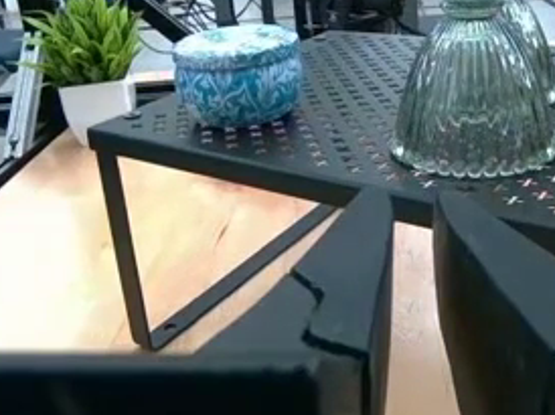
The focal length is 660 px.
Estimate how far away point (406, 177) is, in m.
0.251
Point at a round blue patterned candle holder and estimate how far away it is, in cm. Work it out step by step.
Position in the image: (240, 71)
Endpoints: (176, 80), (301, 73)
Apparent size = √((301 − 176)² + (80 − 73)²) = 125 px
True size ≈ 5.9 cm
Distance = focal length × true size ÷ apparent size = 660 × 5.9 ÷ 125 = 31.2 cm
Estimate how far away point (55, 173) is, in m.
0.633
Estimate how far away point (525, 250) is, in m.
0.082
